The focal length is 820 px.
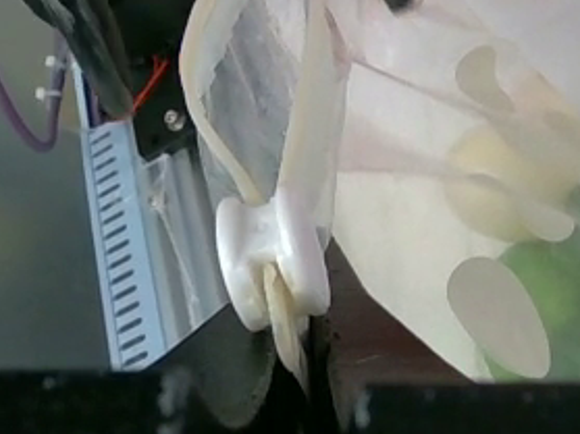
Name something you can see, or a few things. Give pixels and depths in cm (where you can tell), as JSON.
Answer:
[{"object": "zipper", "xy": [310, 100]}, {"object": "lime-green ball", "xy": [570, 302]}, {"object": "white ball", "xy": [508, 177]}, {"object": "white slider", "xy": [269, 258], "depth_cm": 10.8}]

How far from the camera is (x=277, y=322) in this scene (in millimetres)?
96

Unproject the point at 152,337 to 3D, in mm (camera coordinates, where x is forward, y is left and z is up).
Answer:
(489, 81, -70)

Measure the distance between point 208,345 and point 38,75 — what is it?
595 mm

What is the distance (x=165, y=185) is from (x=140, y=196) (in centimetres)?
2.0

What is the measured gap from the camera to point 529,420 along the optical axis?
0.034m

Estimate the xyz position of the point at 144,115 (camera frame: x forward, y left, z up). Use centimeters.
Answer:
(54.6, 9.8, 6.9)

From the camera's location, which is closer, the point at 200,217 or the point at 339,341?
the point at 339,341

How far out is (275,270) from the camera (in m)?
0.111

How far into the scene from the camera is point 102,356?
0.504 m

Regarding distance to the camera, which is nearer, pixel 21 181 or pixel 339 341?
pixel 339 341

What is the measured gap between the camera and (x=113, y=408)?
3.5 cm

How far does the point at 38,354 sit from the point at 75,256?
0.066 metres

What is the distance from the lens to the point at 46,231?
57.1cm

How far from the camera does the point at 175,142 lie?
0.528 meters

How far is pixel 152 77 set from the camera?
550mm

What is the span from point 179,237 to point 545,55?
241 mm

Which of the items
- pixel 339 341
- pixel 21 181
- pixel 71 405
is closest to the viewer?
pixel 71 405
